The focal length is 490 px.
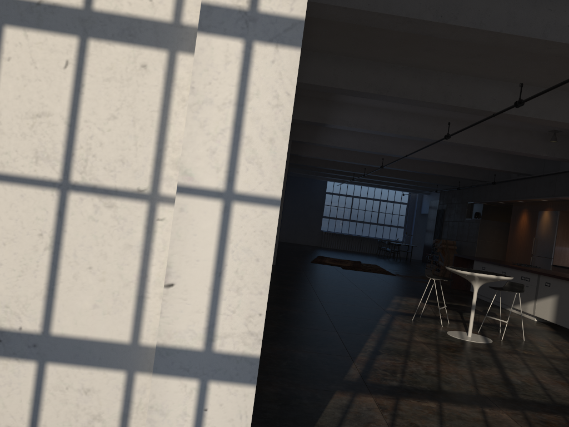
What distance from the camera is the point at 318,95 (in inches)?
407

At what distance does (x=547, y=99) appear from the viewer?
313 inches

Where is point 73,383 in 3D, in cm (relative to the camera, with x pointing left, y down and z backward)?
(95, 65, -201)

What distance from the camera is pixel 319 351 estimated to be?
5.17 m

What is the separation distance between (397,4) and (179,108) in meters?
3.58

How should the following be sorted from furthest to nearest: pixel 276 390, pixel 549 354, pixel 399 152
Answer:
pixel 399 152 → pixel 549 354 → pixel 276 390

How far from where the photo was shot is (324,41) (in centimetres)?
718

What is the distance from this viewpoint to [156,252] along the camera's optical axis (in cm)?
203

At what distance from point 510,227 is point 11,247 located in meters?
15.3

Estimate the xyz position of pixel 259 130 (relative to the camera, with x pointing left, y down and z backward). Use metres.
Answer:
(0.18, -0.36, -1.91)

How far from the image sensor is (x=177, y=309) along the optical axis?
6.24 feet

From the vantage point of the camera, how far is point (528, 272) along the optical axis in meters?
9.64

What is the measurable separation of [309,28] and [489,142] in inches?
229

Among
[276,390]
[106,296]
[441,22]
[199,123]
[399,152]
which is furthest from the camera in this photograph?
[399,152]

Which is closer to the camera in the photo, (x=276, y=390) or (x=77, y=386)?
(x=77, y=386)

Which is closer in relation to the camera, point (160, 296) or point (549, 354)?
point (160, 296)

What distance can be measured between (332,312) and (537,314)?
4420 mm

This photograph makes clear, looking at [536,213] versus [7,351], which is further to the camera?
[536,213]

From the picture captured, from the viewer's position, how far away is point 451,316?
8.74 metres

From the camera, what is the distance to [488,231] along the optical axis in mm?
16383

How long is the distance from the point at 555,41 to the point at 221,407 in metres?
4.90

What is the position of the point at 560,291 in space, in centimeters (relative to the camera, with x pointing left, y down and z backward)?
(-453, 120, -874)

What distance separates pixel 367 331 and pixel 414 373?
1.67 m
